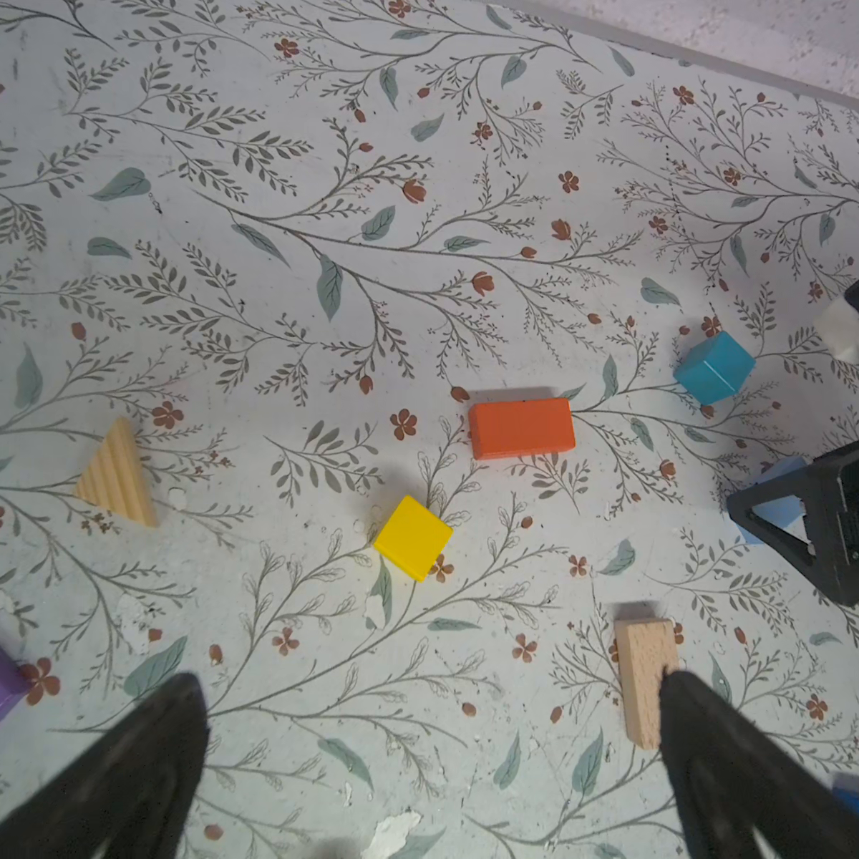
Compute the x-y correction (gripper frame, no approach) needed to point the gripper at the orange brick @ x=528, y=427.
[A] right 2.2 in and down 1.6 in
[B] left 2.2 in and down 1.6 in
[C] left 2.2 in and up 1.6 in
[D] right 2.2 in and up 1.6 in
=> [A]
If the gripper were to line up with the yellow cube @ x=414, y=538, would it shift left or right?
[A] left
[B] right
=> [A]
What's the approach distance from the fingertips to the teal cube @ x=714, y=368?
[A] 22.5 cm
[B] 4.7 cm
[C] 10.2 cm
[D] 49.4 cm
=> [A]
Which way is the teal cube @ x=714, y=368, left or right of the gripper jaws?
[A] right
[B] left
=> [A]
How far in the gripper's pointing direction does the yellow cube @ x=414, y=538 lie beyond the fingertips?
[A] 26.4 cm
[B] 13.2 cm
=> [B]
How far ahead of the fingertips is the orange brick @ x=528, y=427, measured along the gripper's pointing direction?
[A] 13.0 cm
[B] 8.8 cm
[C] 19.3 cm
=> [C]
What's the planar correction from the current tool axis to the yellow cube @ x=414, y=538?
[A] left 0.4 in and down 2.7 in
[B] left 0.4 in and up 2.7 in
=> [A]
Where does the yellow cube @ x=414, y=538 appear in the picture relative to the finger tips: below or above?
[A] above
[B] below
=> [A]
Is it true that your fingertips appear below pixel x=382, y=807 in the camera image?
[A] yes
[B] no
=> [B]
